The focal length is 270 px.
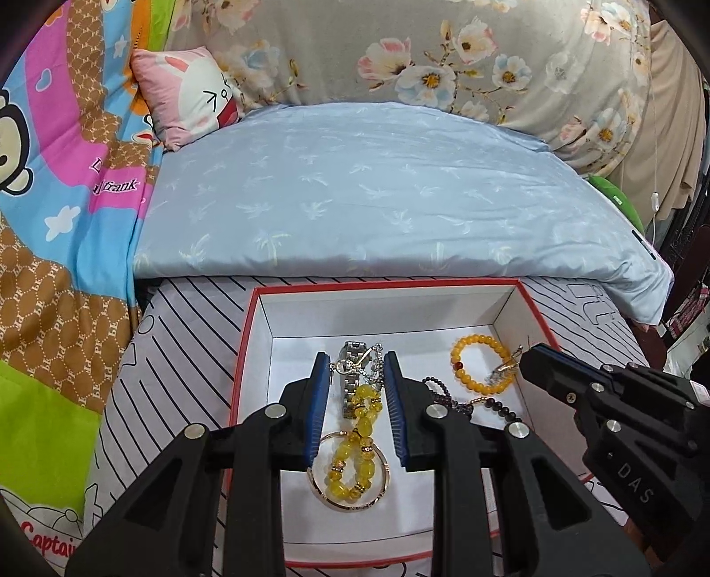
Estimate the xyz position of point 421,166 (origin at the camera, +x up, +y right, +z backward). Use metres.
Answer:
(0.229, 0.124, -0.464)

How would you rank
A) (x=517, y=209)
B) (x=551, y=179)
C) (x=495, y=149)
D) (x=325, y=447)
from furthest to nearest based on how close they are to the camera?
1. (x=495, y=149)
2. (x=551, y=179)
3. (x=517, y=209)
4. (x=325, y=447)

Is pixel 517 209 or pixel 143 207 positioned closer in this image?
pixel 143 207

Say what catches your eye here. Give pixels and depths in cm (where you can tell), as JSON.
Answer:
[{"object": "light blue pillow", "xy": [377, 195], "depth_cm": 36.3}, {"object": "orange bead bracelet", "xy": [482, 364]}, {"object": "red-rimmed white box", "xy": [262, 337], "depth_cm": 20.3}, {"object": "silver watch", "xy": [353, 382], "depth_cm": 19.6}, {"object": "thin silver earring", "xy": [506, 369], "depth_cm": 22.0}, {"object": "dark bead strand", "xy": [448, 400]}]

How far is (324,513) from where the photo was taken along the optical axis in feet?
0.450

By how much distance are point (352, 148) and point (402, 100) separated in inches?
21.01

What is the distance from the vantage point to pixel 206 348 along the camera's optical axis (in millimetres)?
222

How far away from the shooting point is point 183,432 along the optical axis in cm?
6.2

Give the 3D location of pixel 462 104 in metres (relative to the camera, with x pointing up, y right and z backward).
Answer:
(0.697, 0.406, -0.807)

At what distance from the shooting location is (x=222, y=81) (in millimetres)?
600

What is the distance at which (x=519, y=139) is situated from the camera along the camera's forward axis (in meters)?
0.815

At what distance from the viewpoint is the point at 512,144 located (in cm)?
76.9

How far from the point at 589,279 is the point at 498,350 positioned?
281 millimetres

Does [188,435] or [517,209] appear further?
[517,209]

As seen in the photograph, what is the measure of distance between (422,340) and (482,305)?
0.065 m

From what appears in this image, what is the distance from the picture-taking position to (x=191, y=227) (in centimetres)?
29.0

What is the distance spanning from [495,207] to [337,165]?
0.273 m

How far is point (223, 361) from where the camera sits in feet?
0.705
